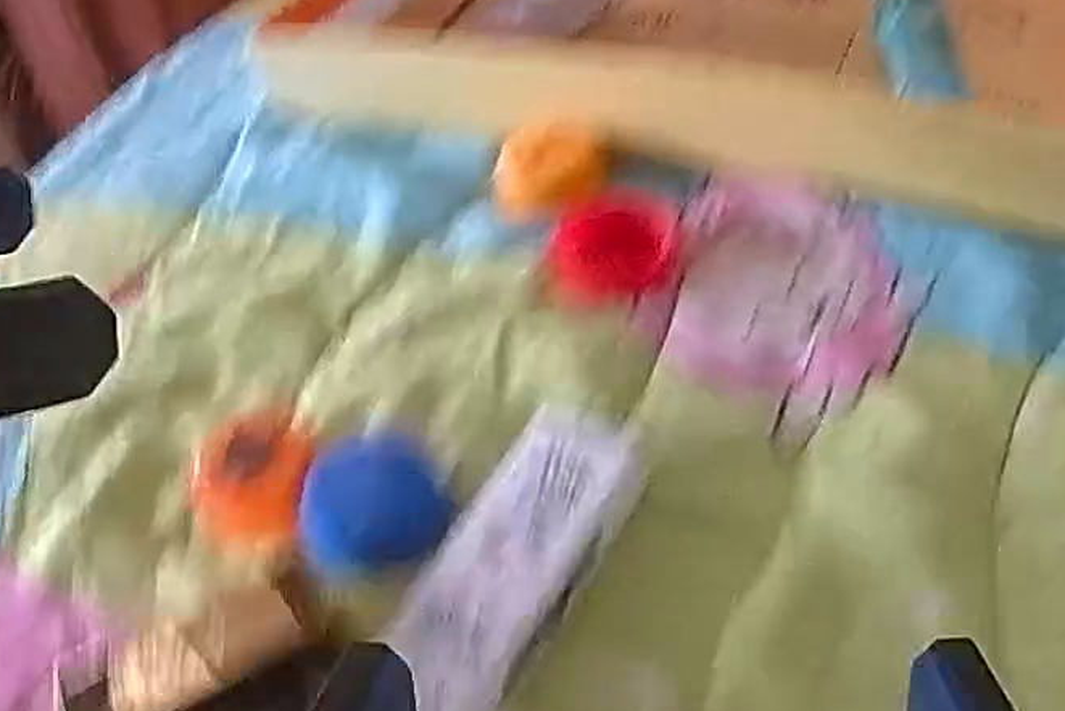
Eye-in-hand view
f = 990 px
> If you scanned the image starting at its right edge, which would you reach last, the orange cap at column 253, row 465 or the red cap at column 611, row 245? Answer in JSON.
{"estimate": "the orange cap"}
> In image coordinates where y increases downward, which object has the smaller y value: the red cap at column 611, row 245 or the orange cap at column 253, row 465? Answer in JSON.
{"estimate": "the red cap"}
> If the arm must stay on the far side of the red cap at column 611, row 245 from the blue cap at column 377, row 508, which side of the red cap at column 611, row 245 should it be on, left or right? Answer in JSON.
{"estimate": "right"}
